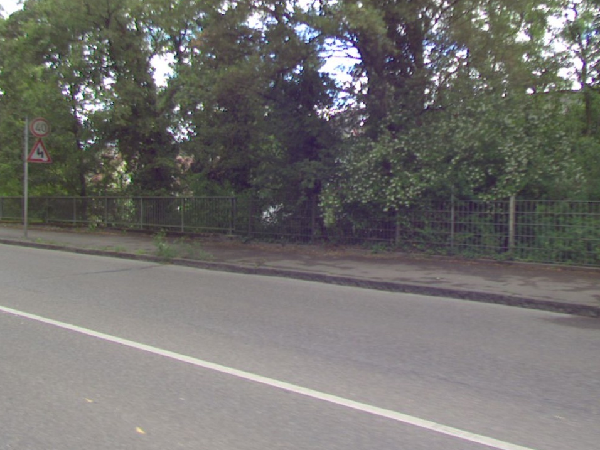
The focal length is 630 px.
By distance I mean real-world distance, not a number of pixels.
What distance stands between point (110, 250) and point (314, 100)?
6.14 m

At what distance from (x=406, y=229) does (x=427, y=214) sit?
59cm

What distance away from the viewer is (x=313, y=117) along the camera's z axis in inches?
576

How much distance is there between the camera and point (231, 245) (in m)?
16.7

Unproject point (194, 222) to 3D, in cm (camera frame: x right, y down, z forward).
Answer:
(-304, -9, 1832)

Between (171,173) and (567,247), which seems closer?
(567,247)

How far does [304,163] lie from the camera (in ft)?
49.0

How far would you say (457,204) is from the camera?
11817 millimetres

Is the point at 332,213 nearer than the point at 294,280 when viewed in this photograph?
No

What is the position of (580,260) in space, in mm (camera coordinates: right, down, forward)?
(4613, 572, 10175)

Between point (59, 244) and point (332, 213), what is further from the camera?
point (59, 244)

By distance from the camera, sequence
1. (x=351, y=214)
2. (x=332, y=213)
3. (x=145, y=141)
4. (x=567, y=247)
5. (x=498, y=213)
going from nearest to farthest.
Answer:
(x=567, y=247) < (x=498, y=213) < (x=332, y=213) < (x=351, y=214) < (x=145, y=141)

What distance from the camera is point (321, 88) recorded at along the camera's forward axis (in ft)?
48.6

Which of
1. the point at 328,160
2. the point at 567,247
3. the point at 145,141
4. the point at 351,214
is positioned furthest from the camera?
the point at 145,141

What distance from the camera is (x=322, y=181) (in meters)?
13.9

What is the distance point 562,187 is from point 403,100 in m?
4.57

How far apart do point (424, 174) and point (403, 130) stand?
2372mm

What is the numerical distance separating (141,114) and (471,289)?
1527cm

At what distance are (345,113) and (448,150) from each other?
3.55m

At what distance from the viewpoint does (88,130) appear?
2034 centimetres

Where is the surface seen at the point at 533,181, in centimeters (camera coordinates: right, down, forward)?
(427, -78, 1127)

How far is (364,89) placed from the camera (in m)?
14.3

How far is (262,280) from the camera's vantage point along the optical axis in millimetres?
10873
